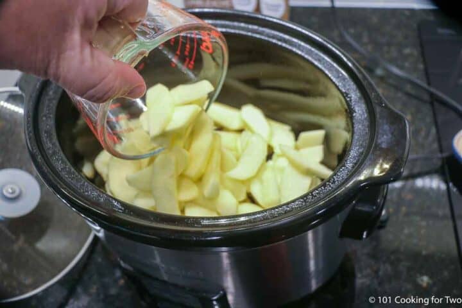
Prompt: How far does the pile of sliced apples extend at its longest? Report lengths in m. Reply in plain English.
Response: Roughly 0.225 m at its longest.

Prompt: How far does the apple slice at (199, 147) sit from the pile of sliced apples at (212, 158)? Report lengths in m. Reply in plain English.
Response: That's roughly 0.017 m.

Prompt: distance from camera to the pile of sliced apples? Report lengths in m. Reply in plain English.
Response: Approximately 0.661 m.

